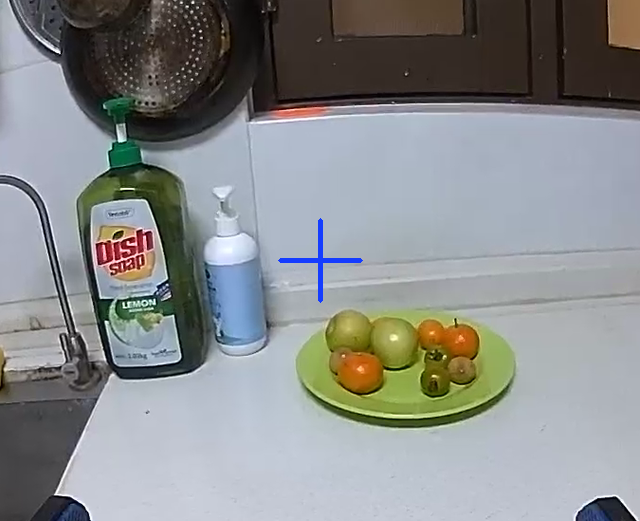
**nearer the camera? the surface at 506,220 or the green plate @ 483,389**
green plate @ 483,389

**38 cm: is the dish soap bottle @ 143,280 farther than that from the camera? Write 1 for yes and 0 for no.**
1

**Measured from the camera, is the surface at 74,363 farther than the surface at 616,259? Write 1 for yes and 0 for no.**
0

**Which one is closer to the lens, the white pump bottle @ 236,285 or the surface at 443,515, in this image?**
surface at 443,515

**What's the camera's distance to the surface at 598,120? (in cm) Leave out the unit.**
67.7

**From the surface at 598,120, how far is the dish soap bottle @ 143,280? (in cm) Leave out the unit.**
58.0

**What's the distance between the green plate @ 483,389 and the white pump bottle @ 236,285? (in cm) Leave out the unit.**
27.5

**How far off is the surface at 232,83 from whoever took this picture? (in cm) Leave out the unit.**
61.2

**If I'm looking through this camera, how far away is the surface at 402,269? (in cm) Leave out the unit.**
72.4

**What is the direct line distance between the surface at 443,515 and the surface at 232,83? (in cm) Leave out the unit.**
47.6

